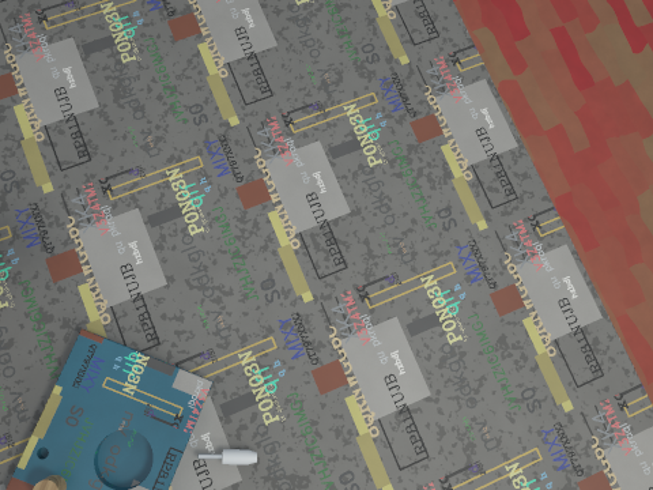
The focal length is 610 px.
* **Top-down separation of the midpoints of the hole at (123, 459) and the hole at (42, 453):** 2 inches
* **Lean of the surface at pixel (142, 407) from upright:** 90 deg
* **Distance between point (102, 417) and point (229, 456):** 4 inches
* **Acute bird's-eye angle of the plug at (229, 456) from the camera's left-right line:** 1 deg
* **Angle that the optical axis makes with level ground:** 77 deg
